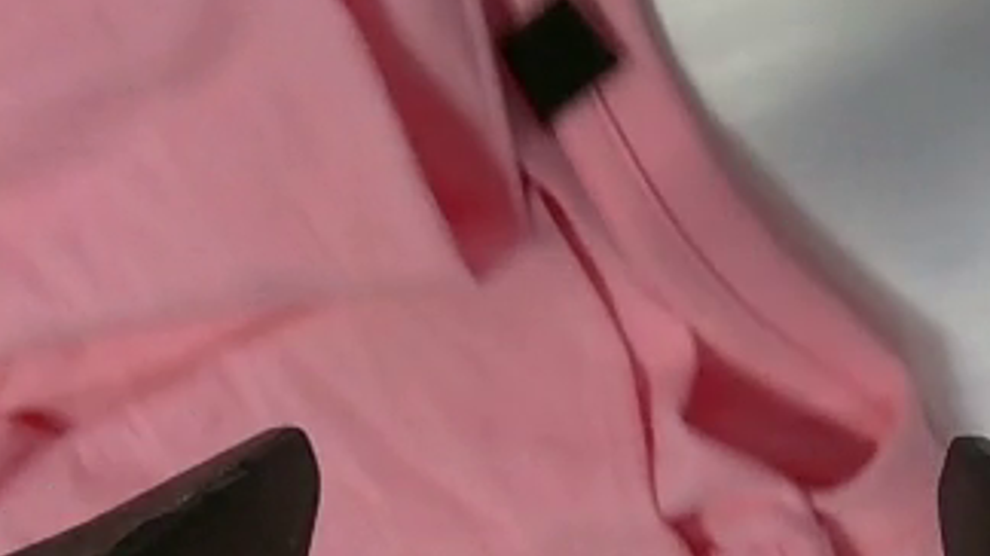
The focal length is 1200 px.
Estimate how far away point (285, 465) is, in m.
0.139
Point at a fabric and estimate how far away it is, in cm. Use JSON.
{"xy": [142, 163], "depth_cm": 22.2}
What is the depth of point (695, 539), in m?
0.223
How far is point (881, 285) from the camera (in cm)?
19.7
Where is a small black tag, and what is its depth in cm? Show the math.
Pixel: (557, 56)
Opposite edges: (525, 22), (582, 90)
Size in the image = √((582 − 525)² + (90 − 22)²) = 89 px
Actual size ≈ 1.4 cm
Distance from the camera = focal length × actual size / size in the image = 1200 × 1.4 / 89 = 18.9 cm
